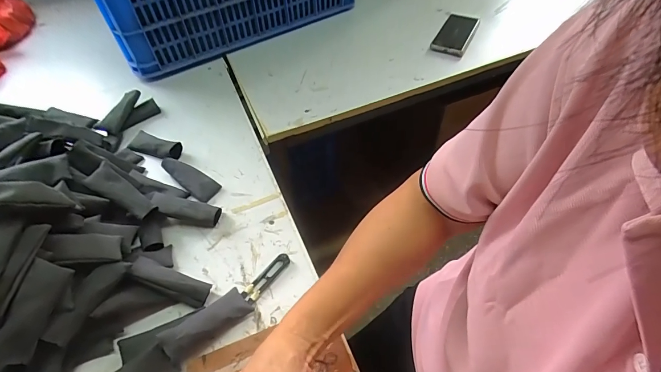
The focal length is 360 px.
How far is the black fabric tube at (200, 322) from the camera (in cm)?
42.5
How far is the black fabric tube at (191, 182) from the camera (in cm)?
57.9
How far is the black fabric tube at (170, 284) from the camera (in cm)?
45.7
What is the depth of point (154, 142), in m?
0.619
